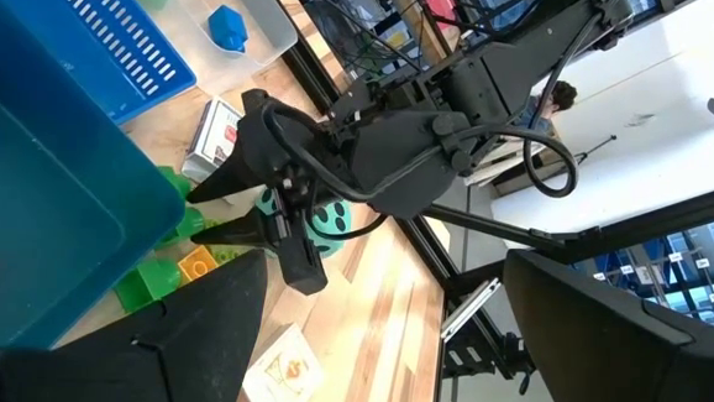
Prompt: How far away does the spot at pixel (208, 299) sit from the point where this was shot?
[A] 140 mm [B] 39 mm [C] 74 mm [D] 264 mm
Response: C

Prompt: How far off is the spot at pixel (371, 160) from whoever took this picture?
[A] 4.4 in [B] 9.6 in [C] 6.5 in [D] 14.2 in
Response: B

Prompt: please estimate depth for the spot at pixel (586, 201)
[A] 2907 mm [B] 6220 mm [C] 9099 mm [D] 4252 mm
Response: D

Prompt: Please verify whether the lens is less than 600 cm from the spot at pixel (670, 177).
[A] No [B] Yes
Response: B

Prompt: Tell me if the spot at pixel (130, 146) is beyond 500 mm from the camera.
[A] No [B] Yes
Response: A

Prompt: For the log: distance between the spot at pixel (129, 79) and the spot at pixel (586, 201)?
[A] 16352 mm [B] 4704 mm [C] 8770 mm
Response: B

